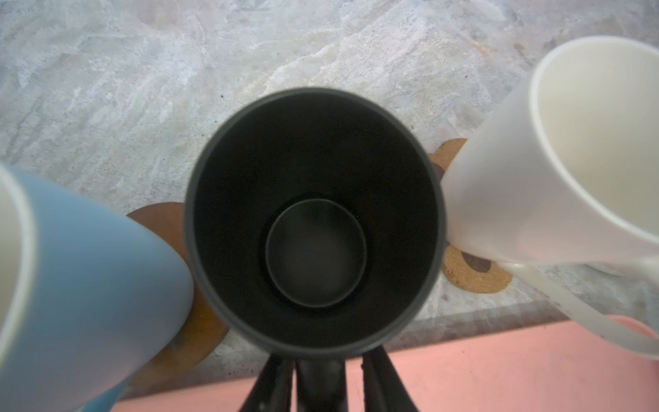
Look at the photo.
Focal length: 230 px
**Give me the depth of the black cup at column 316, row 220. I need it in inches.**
roughly 5.4 inches

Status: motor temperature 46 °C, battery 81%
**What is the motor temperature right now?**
The motor temperature is 46 °C.

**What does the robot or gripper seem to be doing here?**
It seems to be grasping or handling a mug.

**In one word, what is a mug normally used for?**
Drinking

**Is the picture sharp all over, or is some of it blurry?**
Some of it is blurry

